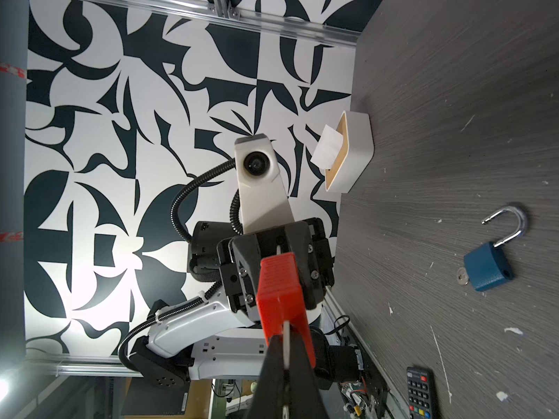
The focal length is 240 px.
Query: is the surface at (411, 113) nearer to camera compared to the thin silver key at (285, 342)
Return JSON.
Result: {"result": false}
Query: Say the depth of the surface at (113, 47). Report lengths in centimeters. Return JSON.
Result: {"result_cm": 69.8}
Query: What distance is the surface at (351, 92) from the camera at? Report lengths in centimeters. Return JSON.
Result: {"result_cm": 76.1}
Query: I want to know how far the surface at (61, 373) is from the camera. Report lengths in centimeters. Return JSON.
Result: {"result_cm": 73.0}
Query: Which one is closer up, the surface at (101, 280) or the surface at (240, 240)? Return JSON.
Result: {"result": "surface at (240, 240)"}
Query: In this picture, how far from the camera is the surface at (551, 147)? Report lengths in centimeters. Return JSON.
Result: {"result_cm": 19.2}
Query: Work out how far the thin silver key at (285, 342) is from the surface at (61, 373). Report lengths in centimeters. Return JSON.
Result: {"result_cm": 102.1}
